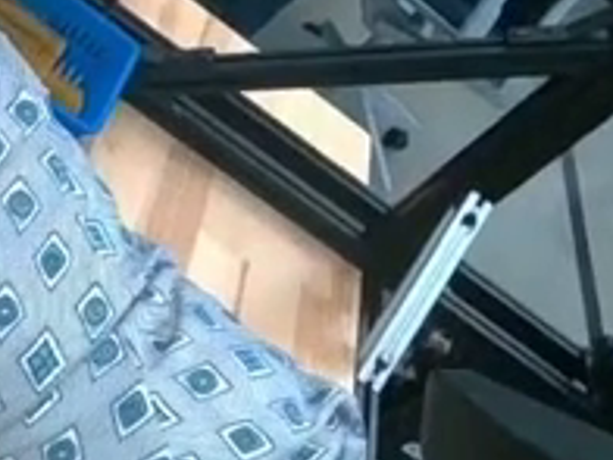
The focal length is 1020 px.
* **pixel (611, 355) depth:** 910 mm
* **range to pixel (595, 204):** 4033 mm
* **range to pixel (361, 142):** 926 mm
